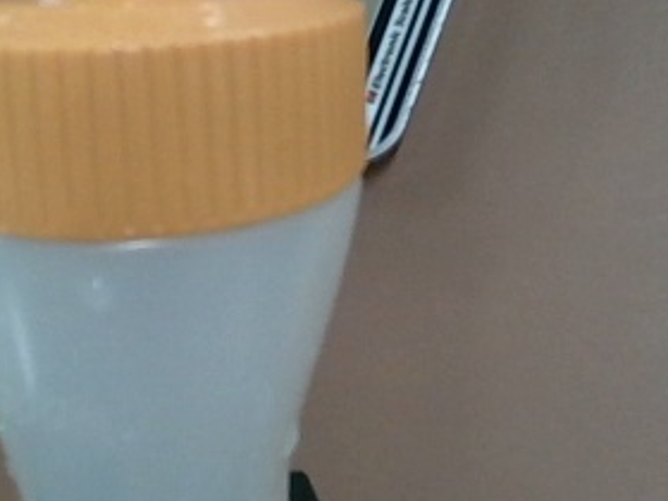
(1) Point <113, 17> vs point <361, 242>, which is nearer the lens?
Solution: Pretty sure it's point <113, 17>.
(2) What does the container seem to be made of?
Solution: Translucent plastic
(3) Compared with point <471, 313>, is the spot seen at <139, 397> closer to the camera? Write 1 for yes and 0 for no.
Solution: 1
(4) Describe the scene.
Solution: A cloudy, whitish container with a ridged orange cap fills the left side of the view, close to the camera. Behind it, near the top, is part of a dark object with white stripes and small printed text. The rest of the view is a plain brownish surface.
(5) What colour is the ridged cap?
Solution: Orange
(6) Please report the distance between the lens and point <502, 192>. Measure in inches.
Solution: Close to 13.0 in.
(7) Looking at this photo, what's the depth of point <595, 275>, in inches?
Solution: It's 12.6 in away.
